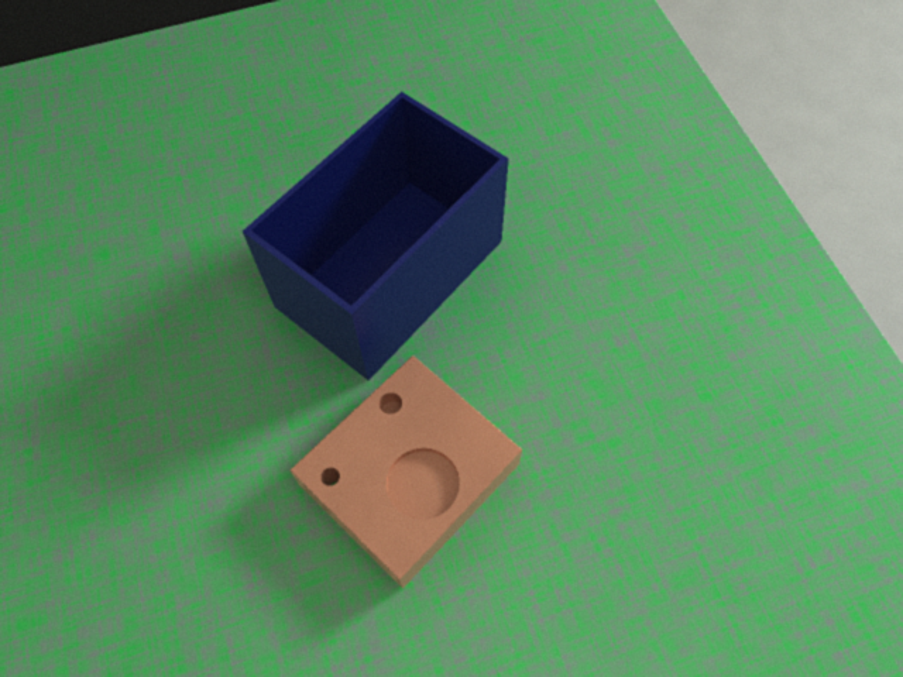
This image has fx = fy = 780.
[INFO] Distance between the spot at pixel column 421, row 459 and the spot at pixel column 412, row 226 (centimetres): 15 cm
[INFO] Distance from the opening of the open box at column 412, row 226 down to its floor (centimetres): 7 cm
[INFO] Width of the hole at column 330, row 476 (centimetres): 1 cm
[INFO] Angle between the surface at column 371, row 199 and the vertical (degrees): 0 degrees
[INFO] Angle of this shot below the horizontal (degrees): 63 degrees
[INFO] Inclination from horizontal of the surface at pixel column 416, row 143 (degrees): 90 degrees
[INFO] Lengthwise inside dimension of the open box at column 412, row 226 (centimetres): 11 cm
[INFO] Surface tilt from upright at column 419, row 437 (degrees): 90 degrees
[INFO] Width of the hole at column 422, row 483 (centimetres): 4 cm
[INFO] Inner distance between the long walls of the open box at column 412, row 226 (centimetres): 7 cm
